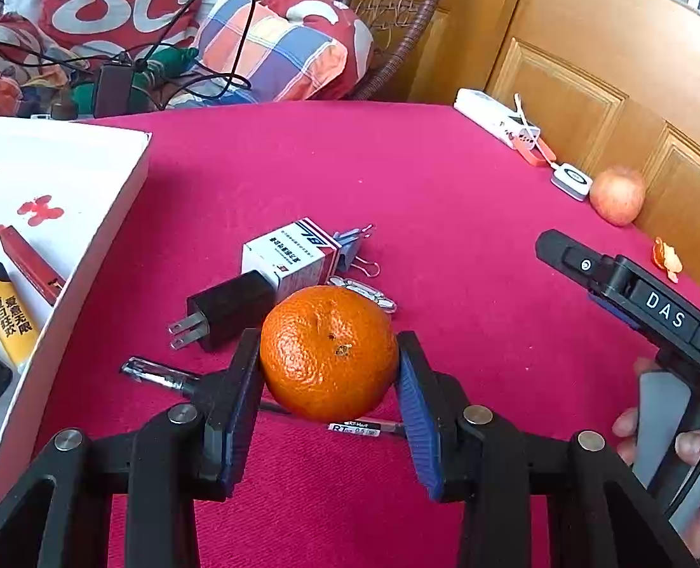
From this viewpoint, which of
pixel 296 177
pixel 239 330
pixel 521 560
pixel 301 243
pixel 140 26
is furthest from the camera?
pixel 140 26

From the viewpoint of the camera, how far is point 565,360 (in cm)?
25.8

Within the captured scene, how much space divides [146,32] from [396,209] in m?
0.642

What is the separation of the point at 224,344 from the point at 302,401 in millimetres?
112

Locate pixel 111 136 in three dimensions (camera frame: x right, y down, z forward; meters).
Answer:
(-0.184, -0.112, 0.246)

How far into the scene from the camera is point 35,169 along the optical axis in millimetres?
240

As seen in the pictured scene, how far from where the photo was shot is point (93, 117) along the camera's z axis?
349 millimetres

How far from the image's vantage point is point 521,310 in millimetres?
287

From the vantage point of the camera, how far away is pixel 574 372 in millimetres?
252

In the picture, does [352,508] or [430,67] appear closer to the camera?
[352,508]

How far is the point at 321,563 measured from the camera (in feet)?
0.444

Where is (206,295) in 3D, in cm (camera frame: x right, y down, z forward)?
(-7.1, 0.6, 18.4)

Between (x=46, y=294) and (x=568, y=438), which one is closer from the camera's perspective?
(x=46, y=294)

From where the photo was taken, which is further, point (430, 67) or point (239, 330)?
point (430, 67)

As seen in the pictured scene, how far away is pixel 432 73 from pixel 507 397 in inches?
26.82

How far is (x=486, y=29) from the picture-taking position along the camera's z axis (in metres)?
0.566

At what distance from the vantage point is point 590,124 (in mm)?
513

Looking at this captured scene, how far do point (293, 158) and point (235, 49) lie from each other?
0.312 metres

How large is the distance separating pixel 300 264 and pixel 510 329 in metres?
0.162

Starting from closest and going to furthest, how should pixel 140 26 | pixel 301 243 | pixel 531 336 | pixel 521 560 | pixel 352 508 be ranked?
pixel 521 560, pixel 352 508, pixel 301 243, pixel 531 336, pixel 140 26

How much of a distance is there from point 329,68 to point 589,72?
427mm

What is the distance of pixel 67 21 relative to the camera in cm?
44.6

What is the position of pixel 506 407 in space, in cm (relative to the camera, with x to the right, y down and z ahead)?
(9.6, 7.7, 21.9)
